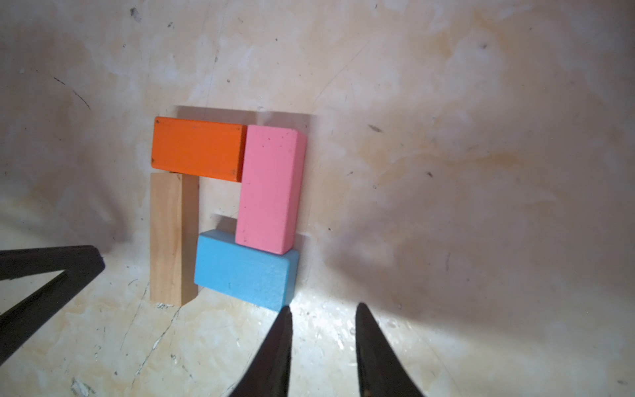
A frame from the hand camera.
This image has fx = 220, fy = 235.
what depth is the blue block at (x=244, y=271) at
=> ~0.122 m
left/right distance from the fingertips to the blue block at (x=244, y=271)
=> left 0.042 m
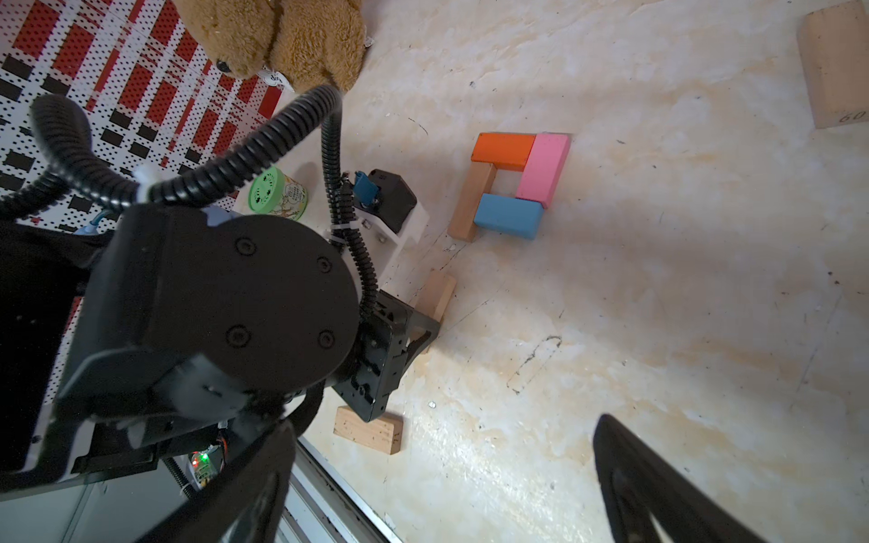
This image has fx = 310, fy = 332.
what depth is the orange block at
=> ~0.295 m
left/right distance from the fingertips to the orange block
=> right 0.062 m
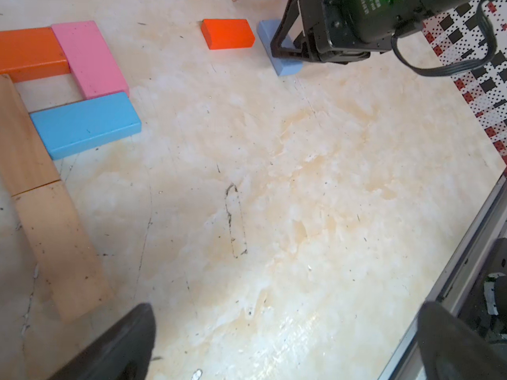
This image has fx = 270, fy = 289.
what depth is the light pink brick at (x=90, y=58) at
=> ~0.201 m
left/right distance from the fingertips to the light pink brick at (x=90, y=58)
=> left 0.145 m
